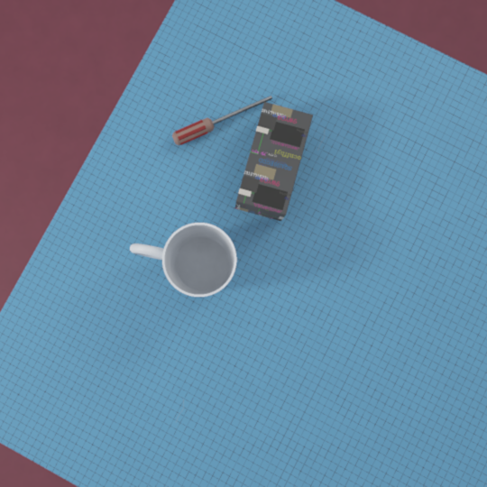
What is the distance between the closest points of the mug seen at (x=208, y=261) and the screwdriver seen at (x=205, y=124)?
4.2 in
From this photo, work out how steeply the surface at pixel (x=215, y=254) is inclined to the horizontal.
0 degrees
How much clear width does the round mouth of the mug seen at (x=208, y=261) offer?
2.8 in
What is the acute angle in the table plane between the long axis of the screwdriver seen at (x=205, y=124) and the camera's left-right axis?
24 degrees
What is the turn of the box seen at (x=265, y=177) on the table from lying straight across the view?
75 degrees
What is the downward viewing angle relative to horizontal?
84 degrees
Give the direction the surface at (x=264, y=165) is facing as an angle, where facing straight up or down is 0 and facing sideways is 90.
0 degrees
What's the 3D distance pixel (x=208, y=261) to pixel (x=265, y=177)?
4.6 in
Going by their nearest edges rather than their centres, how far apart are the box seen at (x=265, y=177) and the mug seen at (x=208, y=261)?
1.5 in
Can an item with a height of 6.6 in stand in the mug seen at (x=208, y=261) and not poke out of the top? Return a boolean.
false
